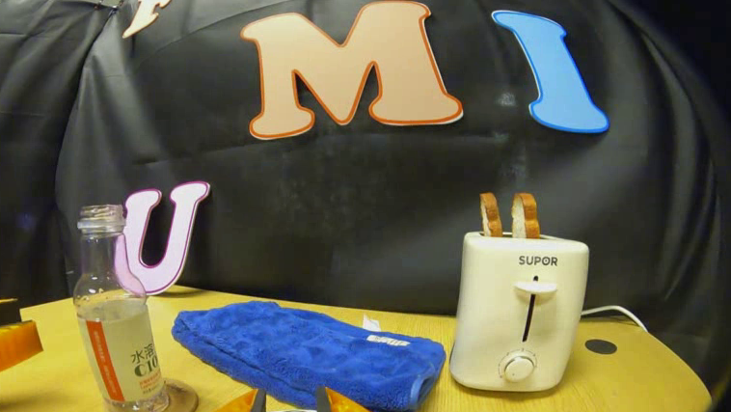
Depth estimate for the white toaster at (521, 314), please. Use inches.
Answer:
9.7 in
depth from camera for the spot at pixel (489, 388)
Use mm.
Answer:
247 mm
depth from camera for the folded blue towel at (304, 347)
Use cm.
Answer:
30.8 cm
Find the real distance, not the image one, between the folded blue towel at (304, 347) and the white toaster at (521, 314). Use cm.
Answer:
23.5 cm
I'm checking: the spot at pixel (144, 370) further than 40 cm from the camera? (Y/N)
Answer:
N
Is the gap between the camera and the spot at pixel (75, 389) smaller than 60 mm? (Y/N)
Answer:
N
